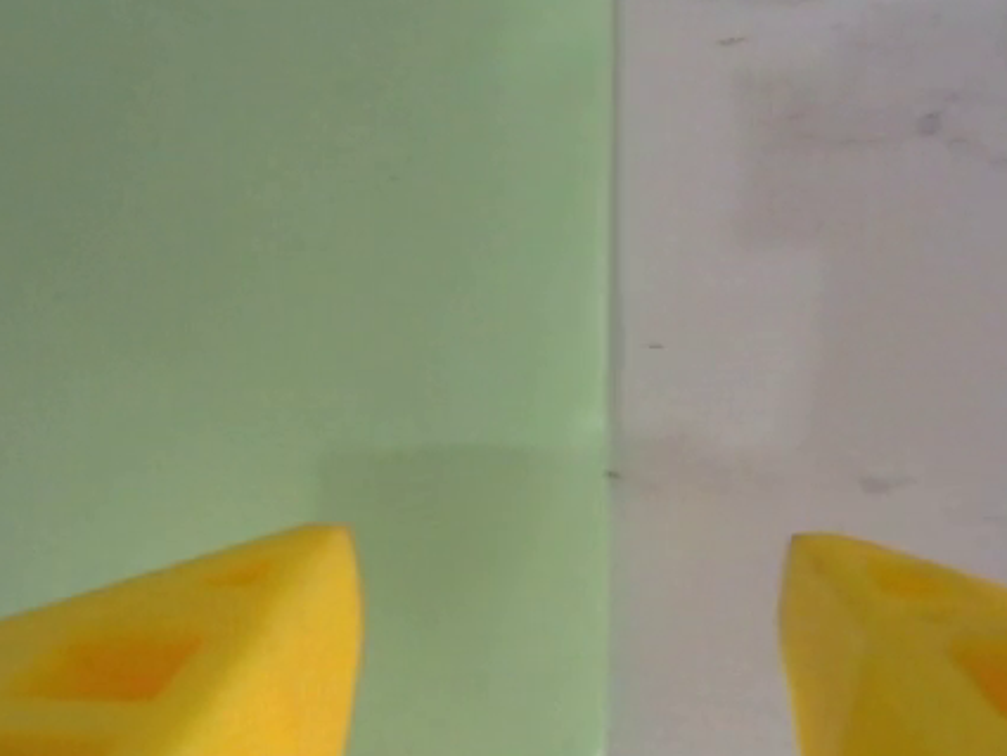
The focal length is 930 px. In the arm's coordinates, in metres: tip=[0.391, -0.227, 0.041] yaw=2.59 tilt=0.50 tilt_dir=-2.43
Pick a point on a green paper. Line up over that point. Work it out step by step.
Green paper: at (209, 31)
Going straight down, the gripper lands at: (535, 501)
Error right in the image ≈ -0.042 m
Error up in the image ≈ 0.060 m
Image right, in the arm's axes = (cos(yaw), sin(yaw)) = (cos(2.59), sin(2.59)) = (-0.852, 0.524)
Image up, in the arm's axes = (-sin(yaw), cos(yaw)) = (-0.524, -0.852)
Move = error right × image right + error up × image up = -0.042 × (-0.852, 0.524) + 0.060 × (-0.524, -0.852) = (0.004, -0.073) m
Target = tip + move = (0.391, -0.227) + (0.004, -0.073) = (0.395, -0.300) m
Length of the move = √(0.004² + (-0.073)²) = 0.073 m
Lined up to begin with (within 0.02 m)? 0.073 ≥ 0.02, so no
